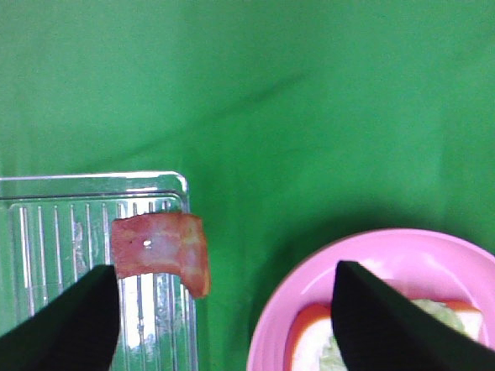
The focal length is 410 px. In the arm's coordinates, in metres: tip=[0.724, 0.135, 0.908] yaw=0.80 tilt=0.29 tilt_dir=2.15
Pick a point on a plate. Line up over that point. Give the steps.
Plate: at (432, 264)
Spot straight below the gripper: (203, 207)
Offset right in the image ≈ 0.160 m
Offset up in the image ≈ -0.037 m
Image right, in the arm's axes = (cos(yaw), sin(yaw)) = (cos(0.80), sin(0.80)) = (0.697, 0.717)
Image up, in the arm's axes = (-sin(yaw), cos(yaw)) = (-0.717, 0.697)
Move = offset right × image right + offset up × image up = 0.160 × (0.697, 0.717) + (-0.037) × (-0.717, 0.697) = (0.138, 0.089) m
Target = tip + move = (0.724, 0.135) + (0.138, 0.089) = (0.862, 0.224) m
Length of the move = √(0.138² + 0.089²) = 0.164 m
Lined up before moving (within 0.02 m)? 0.164 ≥ 0.02, so no
